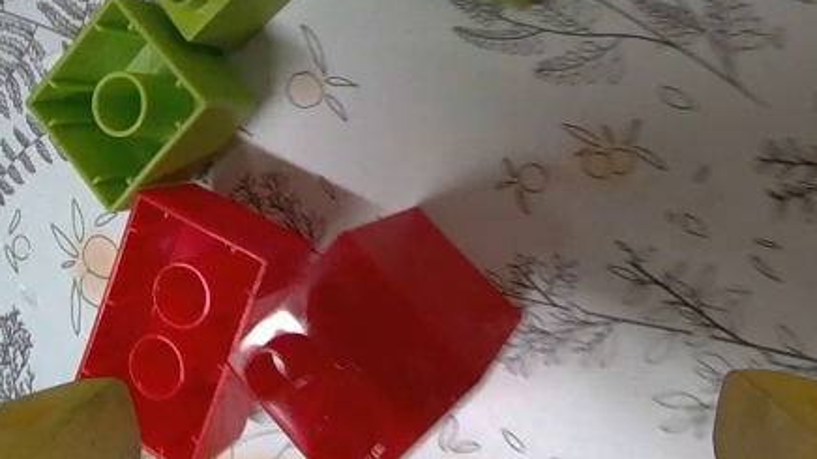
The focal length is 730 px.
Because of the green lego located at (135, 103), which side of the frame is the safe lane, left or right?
Right.
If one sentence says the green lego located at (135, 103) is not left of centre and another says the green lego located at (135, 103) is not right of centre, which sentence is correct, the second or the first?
The second.
